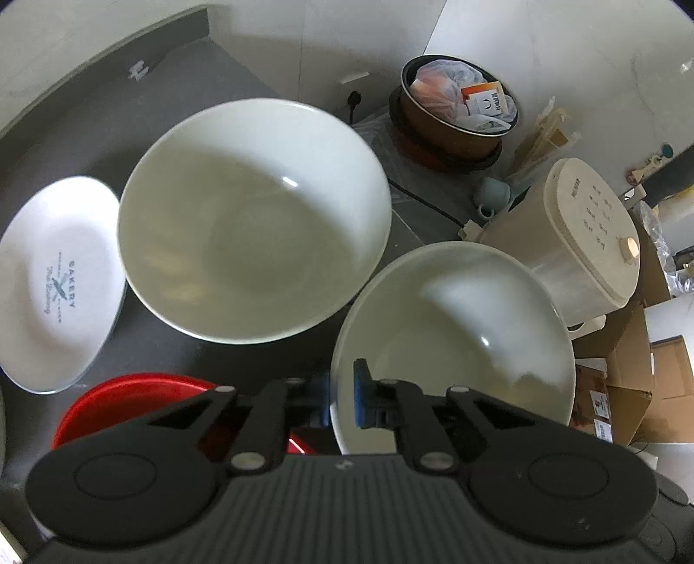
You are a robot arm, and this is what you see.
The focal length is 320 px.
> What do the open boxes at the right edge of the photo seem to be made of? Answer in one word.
Cardboard
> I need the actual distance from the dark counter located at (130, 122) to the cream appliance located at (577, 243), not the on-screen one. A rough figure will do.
Roughly 20 in.
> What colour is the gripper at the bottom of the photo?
The gripper is black.
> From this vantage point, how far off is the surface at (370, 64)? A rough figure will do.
Roughly 23 in.
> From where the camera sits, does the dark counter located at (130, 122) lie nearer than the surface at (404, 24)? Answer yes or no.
Yes.
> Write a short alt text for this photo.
A robot gripper hovers over several bowls on a grey surface, with a lidded container and cardboard boxes nearby.
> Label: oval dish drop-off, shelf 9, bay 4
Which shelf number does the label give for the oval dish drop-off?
The label gives shelf 9.
